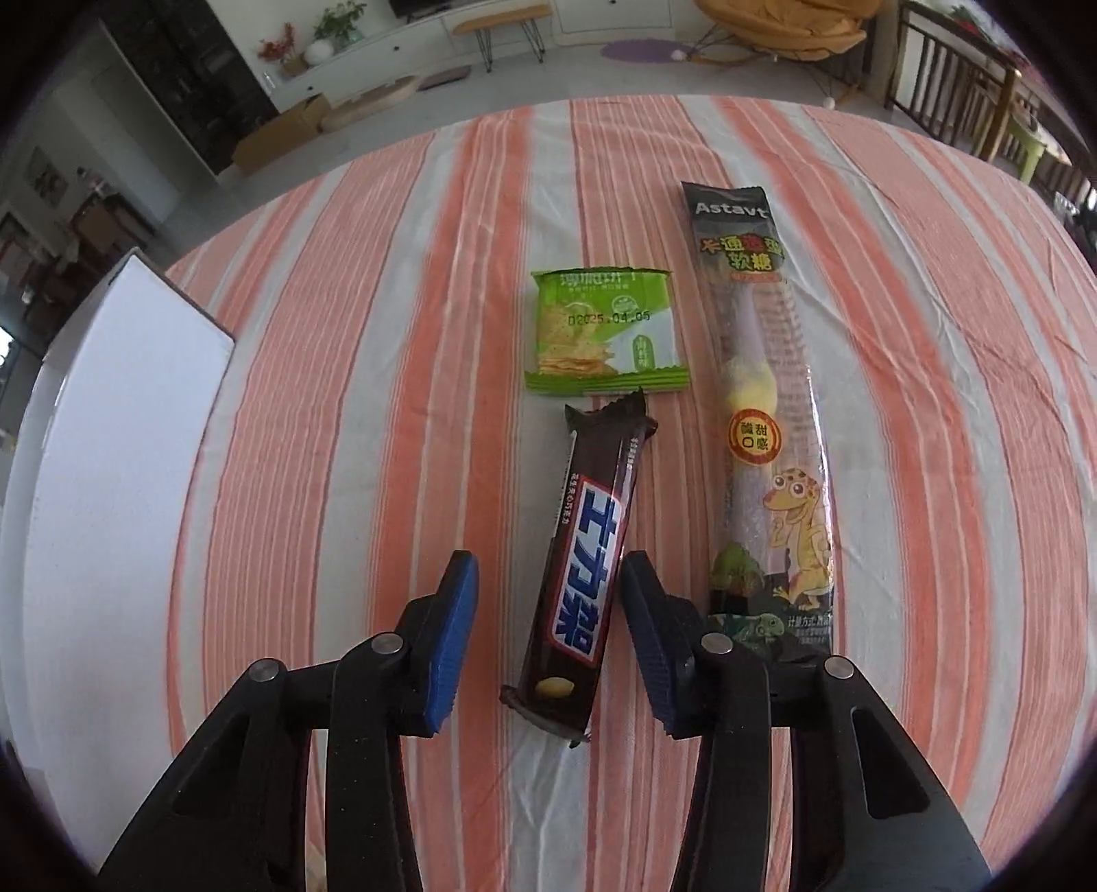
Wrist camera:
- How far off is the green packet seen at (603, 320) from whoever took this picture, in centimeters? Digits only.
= 15.0
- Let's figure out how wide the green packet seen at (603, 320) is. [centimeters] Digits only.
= 5.1
